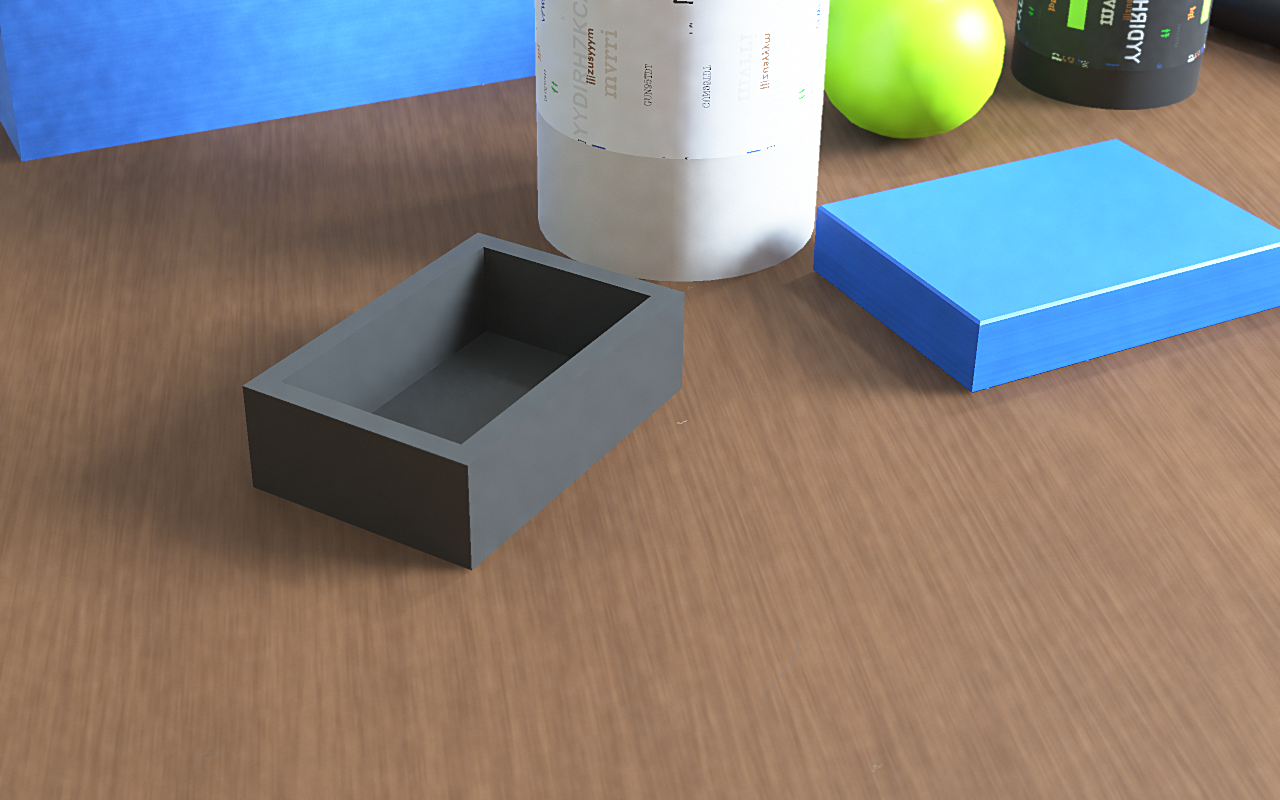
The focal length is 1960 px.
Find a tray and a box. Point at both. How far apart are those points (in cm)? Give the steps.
Tray: at (454, 385), depth ≈ 53.0 cm
Box: at (1047, 261), depth ≈ 55.5 cm
Difference in the image plane ≈ 16.9 cm
Depth difference = 55.5 − 53.0 = 2.5 cm
Straight-line distance = √(difference in the image plane² + depth difference²) = √(16.9² + 2.5²) = 17.1 cm
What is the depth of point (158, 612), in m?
0.448
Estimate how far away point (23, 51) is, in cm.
64.0
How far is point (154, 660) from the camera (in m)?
0.433
